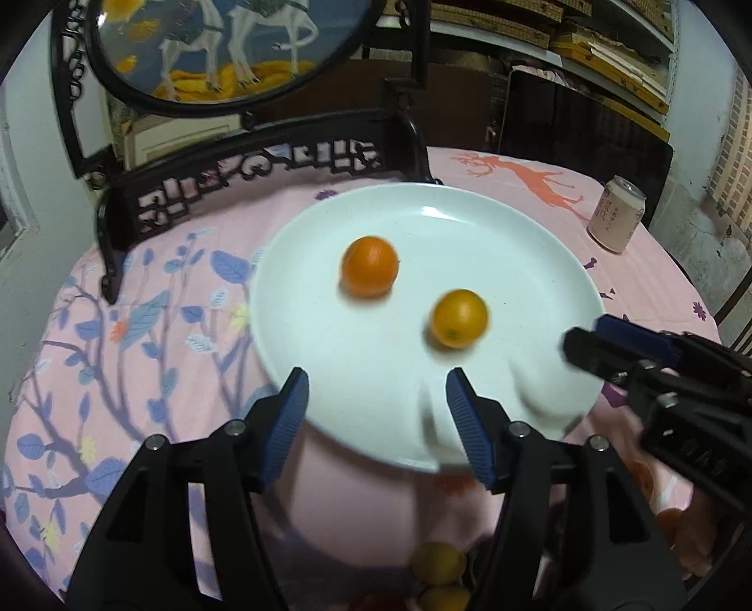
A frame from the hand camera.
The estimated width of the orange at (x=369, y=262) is 38 mm.
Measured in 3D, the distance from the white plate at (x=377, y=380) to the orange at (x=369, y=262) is 74 mm.
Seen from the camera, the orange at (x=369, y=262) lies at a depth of 184 mm.
